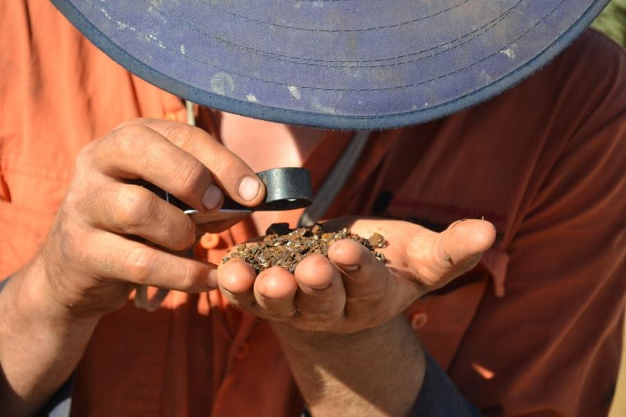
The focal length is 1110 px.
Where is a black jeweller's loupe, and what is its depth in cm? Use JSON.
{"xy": [275, 199], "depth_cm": 58.9}
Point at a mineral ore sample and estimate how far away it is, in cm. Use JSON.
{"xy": [298, 246], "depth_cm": 63.0}
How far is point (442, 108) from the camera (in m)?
0.557
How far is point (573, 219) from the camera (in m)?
0.766
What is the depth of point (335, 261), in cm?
53.6
